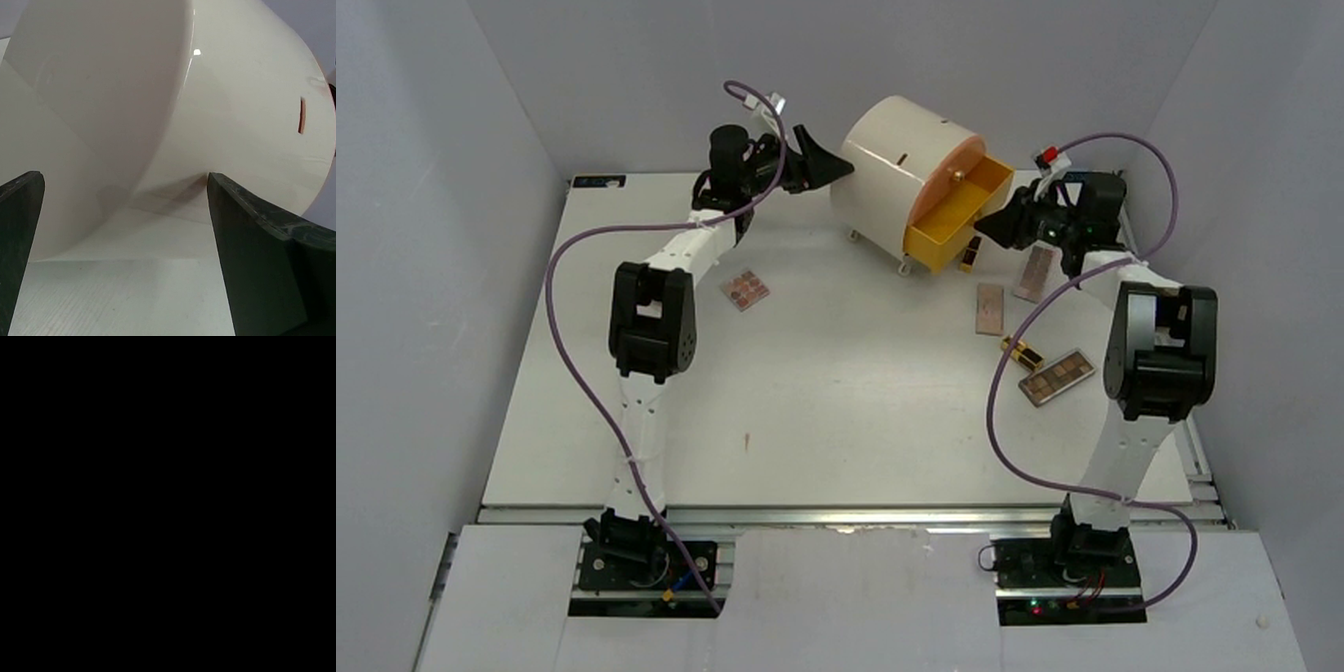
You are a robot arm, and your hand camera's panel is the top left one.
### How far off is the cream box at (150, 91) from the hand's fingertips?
About 1.7 in from the cream box at (150, 91).

